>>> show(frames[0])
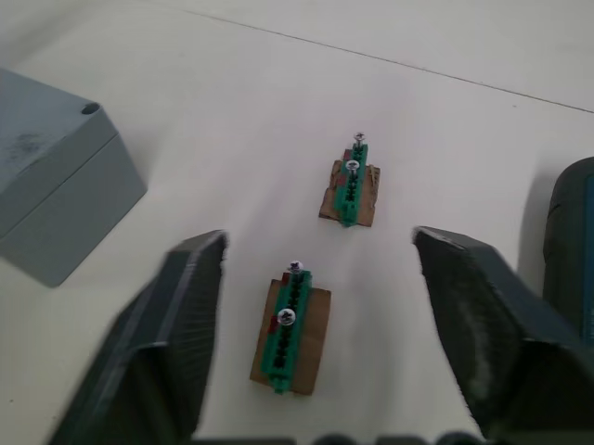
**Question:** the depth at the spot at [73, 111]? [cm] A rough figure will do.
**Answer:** 15 cm

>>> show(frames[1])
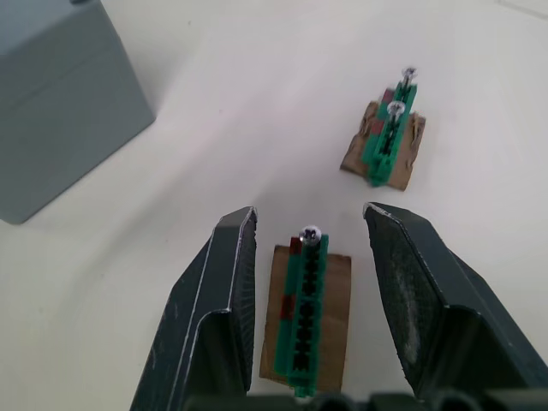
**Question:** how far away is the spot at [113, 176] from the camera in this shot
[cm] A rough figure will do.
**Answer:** 13 cm

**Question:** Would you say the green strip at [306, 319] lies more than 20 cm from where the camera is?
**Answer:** No

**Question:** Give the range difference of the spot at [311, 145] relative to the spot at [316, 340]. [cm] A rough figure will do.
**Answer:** 4 cm

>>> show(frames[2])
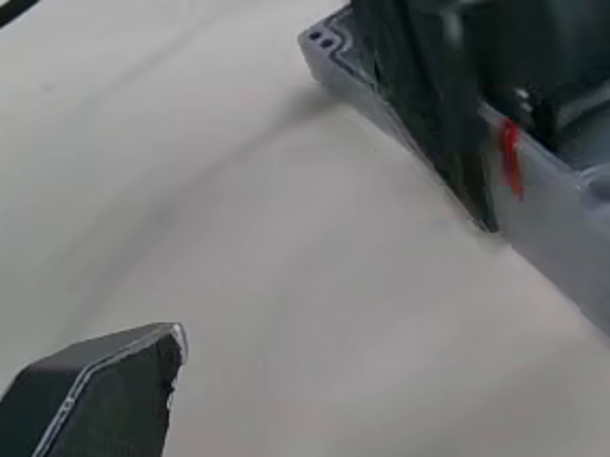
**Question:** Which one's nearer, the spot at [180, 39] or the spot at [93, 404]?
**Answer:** The spot at [93, 404]

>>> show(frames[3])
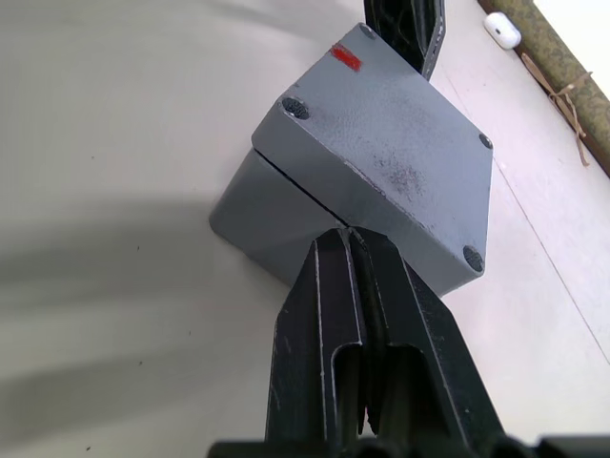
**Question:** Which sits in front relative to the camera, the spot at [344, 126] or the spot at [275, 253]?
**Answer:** The spot at [344, 126]

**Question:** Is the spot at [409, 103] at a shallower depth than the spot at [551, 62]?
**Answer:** Yes

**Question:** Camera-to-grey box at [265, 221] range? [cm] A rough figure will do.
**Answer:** 12 cm

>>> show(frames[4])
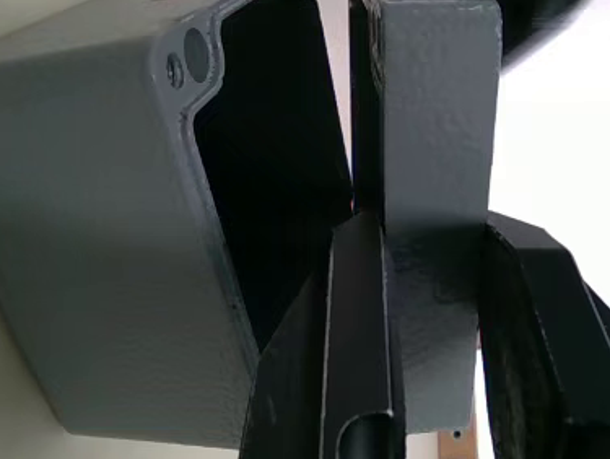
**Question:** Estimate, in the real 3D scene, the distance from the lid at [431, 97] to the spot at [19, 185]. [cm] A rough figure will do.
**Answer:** 6 cm

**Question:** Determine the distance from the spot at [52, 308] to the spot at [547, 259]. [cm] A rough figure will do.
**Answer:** 7 cm

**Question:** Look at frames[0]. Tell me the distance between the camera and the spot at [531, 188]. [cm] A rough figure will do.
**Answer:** 18 cm

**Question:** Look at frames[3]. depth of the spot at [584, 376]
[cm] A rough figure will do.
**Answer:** 23 cm

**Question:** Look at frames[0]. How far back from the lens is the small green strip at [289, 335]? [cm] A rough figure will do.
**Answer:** 13 cm

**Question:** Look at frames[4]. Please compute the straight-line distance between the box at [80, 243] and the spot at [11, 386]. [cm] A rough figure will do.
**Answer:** 3 cm

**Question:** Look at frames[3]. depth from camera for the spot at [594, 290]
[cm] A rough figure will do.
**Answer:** 29 cm

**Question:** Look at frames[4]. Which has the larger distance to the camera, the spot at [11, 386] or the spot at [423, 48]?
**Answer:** The spot at [11, 386]

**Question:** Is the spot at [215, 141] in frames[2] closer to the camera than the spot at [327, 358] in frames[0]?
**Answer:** No

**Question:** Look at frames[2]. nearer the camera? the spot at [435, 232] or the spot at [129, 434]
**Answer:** The spot at [129, 434]

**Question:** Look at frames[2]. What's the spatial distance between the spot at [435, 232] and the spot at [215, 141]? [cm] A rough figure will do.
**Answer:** 9 cm

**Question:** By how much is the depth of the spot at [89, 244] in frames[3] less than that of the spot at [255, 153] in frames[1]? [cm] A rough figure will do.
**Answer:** 2 cm

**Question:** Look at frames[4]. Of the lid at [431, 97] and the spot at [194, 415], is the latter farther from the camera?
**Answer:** Yes

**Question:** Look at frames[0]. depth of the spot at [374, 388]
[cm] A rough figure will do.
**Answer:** 13 cm

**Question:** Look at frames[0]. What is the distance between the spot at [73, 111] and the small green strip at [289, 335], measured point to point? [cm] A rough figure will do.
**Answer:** 12 cm

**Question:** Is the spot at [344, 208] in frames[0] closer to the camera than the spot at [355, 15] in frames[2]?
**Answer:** Yes

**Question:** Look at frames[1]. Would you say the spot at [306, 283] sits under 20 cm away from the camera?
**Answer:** Yes

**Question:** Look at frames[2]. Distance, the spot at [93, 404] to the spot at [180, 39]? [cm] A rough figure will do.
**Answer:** 26 cm

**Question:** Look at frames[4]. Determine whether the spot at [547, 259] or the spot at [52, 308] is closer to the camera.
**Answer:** The spot at [547, 259]

